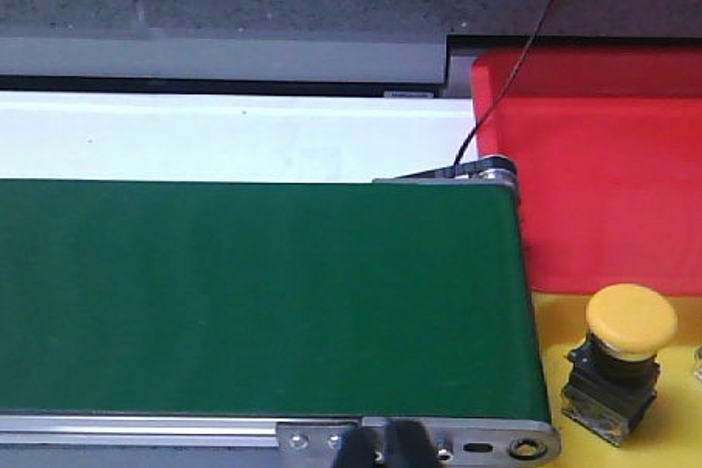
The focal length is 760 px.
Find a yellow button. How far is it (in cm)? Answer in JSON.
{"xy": [629, 316], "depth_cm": 33.3}
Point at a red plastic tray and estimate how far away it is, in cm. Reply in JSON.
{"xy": [679, 163], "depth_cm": 53.5}
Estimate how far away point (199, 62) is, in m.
0.591
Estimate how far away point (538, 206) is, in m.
0.505
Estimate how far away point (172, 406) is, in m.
0.313
